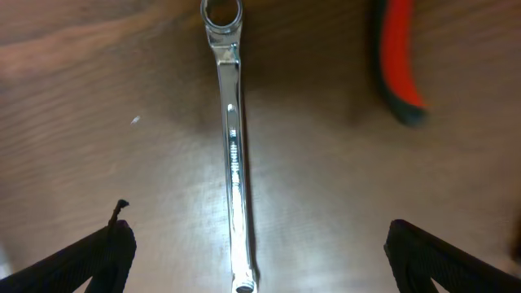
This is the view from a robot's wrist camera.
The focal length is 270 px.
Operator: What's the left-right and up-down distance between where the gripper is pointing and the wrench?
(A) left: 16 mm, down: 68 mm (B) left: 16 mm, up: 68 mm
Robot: (B) left: 16 mm, up: 68 mm
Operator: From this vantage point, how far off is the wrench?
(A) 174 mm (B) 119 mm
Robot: (B) 119 mm
